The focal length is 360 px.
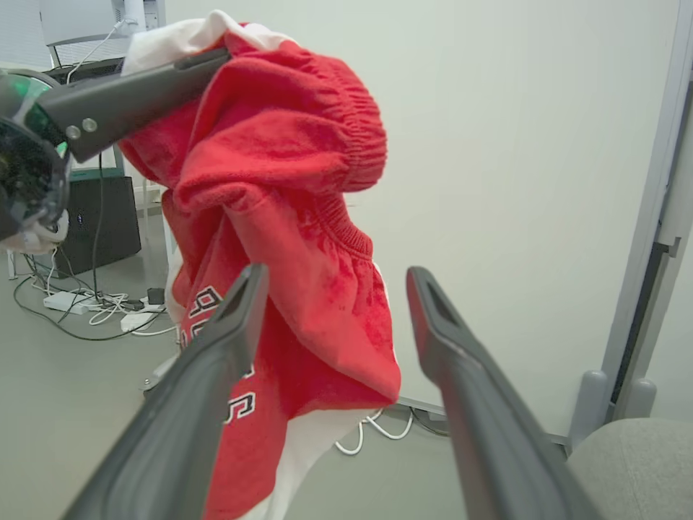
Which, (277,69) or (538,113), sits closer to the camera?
(277,69)

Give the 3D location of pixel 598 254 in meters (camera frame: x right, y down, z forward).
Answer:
(0.430, -0.009, 0.602)

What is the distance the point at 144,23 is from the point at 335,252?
1265 millimetres

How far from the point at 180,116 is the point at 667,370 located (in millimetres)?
829

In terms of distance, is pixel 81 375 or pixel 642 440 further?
pixel 81 375

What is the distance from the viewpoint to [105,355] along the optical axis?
1.076m

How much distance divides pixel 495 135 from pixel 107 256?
215.5cm

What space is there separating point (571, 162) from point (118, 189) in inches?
87.59

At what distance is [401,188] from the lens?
27.25 inches

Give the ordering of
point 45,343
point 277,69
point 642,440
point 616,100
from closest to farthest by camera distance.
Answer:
point 277,69 → point 642,440 → point 616,100 → point 45,343

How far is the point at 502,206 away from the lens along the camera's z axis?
25.09 inches

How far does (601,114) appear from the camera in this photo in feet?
1.795

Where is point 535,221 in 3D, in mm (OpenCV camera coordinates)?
(331, -68, 624)

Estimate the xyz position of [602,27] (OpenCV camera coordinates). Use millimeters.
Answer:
(385, -350, 516)

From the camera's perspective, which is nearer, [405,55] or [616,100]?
[616,100]

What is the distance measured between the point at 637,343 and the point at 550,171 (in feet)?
1.136

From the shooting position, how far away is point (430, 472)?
2.363ft

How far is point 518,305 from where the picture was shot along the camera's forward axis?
0.673 meters

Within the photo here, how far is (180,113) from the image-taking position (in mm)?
137

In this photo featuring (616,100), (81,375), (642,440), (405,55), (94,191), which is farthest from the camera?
(94,191)

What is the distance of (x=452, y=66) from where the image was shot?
1.979 feet

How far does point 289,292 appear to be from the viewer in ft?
0.402

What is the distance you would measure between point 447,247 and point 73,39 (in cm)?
135.6
